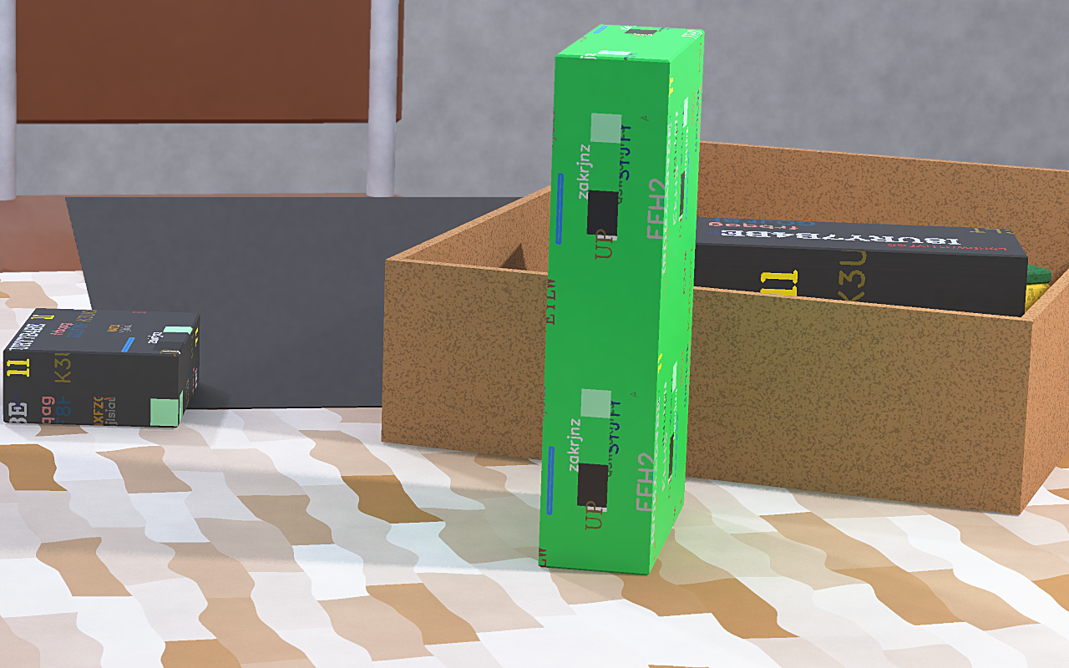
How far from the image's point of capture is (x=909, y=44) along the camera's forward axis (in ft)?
17.38

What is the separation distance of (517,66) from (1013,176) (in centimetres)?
362.2

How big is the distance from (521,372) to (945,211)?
386 millimetres

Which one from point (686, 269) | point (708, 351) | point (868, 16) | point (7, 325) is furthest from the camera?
point (868, 16)

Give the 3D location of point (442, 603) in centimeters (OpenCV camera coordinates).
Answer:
(-3.1, 9.1, 106.3)

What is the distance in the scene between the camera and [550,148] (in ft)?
17.03

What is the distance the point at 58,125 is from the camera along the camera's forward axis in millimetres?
4995

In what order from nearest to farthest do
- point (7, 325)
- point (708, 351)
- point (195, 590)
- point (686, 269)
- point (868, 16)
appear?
point (195, 590), point (686, 269), point (708, 351), point (7, 325), point (868, 16)

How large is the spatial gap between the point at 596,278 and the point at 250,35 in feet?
6.88

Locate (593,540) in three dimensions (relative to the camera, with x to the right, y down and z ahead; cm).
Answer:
(2.1, 7.2, 110.3)

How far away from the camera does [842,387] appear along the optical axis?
1.21m

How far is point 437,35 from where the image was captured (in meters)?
5.11

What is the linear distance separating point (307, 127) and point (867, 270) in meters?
3.81

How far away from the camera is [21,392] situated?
1.28m

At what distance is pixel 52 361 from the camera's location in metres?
1.28

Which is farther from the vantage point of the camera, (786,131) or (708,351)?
(786,131)

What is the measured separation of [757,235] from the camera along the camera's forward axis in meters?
1.35

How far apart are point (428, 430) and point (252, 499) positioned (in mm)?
107

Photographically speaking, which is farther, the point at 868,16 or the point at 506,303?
the point at 868,16

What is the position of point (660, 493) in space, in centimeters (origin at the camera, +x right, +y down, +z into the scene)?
(4.5, 5.6, 111.8)

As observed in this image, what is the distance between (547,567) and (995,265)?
306mm

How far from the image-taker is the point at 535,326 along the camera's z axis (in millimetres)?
1246

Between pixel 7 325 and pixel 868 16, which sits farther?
pixel 868 16
